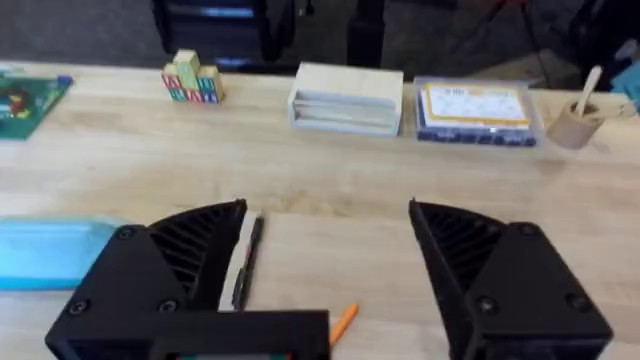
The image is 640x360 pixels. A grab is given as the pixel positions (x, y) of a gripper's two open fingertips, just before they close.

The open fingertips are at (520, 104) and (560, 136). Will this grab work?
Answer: No

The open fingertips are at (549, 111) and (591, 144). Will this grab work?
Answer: Yes

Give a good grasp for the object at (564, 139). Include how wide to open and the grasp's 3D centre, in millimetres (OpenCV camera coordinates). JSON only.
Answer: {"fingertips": [[552, 109], [606, 133]], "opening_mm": 83, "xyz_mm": [403, -85, 580]}

